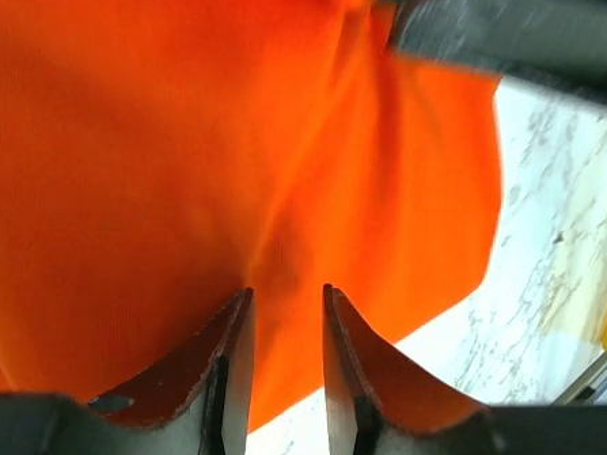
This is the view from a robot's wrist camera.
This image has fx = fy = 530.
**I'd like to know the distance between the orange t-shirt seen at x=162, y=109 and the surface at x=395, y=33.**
2.4 in

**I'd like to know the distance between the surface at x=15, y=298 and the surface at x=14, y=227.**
0.7 in

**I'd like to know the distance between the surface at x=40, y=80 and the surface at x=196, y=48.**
1.5 in

